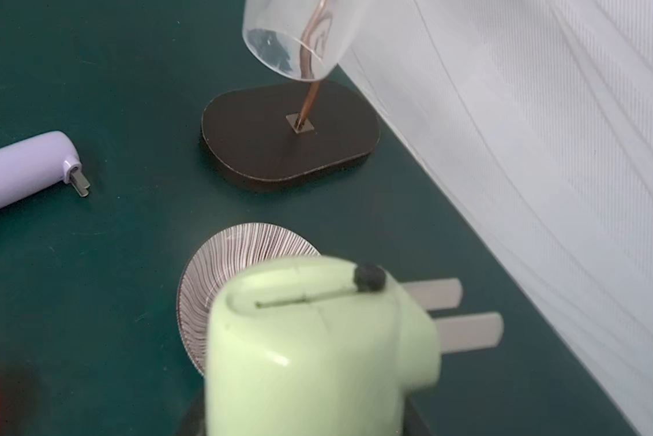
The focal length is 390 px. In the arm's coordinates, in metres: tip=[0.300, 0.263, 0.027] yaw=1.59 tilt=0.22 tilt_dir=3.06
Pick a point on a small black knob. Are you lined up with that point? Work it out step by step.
Small black knob: pixel (369, 277)
Spot straight below the gripper: (290, 152)
Error right in the image ≈ 0.014 m
Error up in the image ≈ 0.037 m (as if seen from straight overhead; perspective puts the point's pixel below the landing spot)
Image right, in the arm's axes = (cos(yaw), sin(yaw)) = (cos(1.59), sin(1.59)) = (-0.019, 1.000)
Image up, in the arm's axes = (-sin(yaw), cos(yaw)) = (-1.000, -0.019)
Move = error right × image right + error up × image up = 0.014 × (-0.019, 1.000) + 0.037 × (-1.000, -0.019) = (-0.037, 0.013) m
New position = tip + move = (0.300, 0.263) + (-0.037, 0.013) = (0.263, 0.276) m
Length of the move = √((-0.037)² + 0.013²) = 0.039 m
Lined up (within 0.02 m)? 0.039 ≥ 0.02, so no
